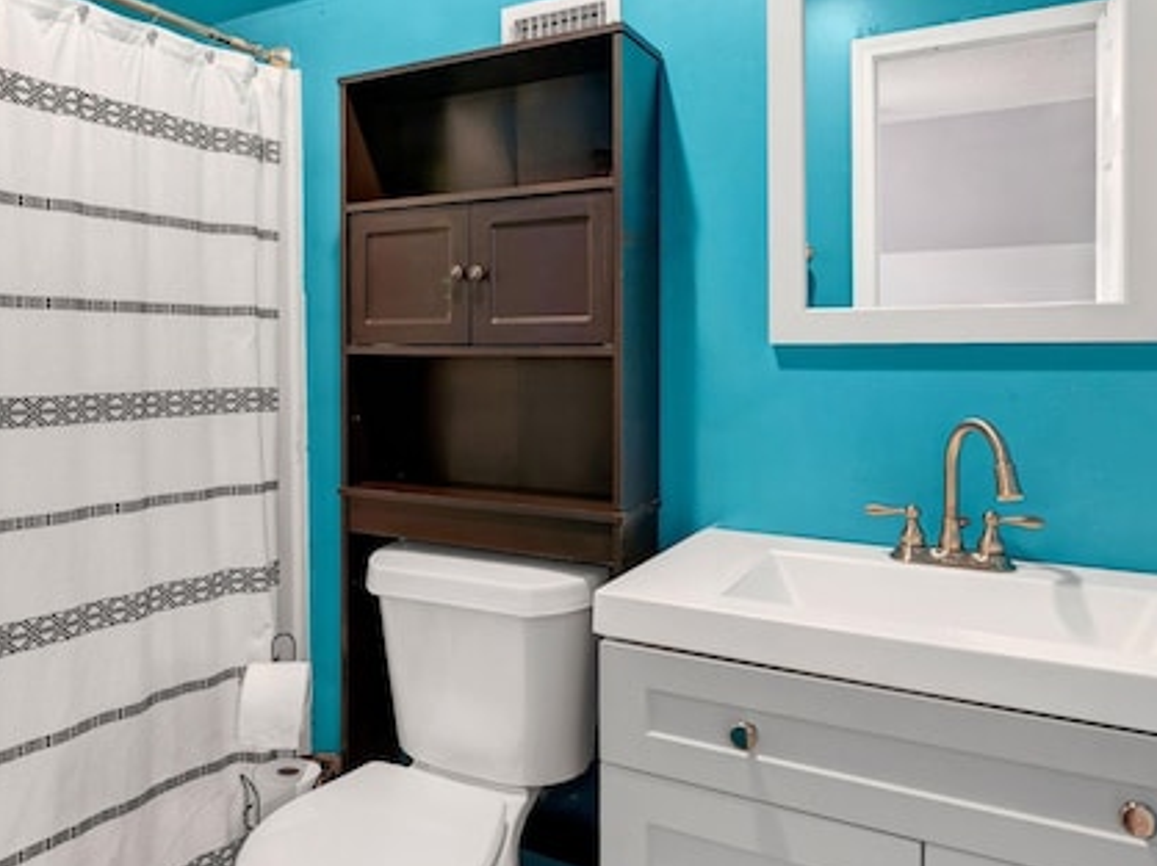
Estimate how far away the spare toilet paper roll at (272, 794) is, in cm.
193.1
